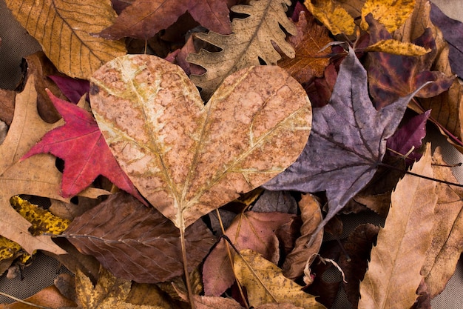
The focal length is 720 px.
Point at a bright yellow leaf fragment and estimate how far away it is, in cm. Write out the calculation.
Pixel: (398, 48)
Endpoints: (368, 46), (430, 50)
Size in the image = √((430 - 368)² + (50 - 46)²) = 62 px
Physical size ≈ 3.2 cm
Distance from the camera = focal length × physical size / size in the image = 720 × 3.2 / 62 = 37.2 cm
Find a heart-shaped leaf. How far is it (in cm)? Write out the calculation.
Pixel: (198, 132)
Endpoints: (97, 121), (306, 141)
Size in the image = √((306 - 97)² + (141 - 121)²) = 210 px
Physical size ≈ 10.4 cm
Distance from the camera = focal length × physical size / size in the image = 720 × 10.4 / 210 = 35.7 cm
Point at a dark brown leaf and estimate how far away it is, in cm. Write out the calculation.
Pixel: (137, 240)
Endpoints: (69, 225), (204, 255)
Size in the image = √((204 - 69)² + (255 - 225)²) = 138 px
Physical size ≈ 7.0 cm
Distance from the camera = focal length × physical size / size in the image = 720 × 7.0 / 138 = 36.5 cm
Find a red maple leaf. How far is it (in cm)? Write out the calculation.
Pixel: (81, 150)
Endpoints: (47, 90), (145, 204)
Size in the image = √((145 - 47)² + (204 - 90)²) = 150 px
Physical size ≈ 7.6 cm
Distance from the camera = focal length × physical size / size in the image = 720 × 7.6 / 150 = 36.5 cm
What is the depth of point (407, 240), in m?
0.351
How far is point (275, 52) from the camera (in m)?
0.372
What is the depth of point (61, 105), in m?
0.364
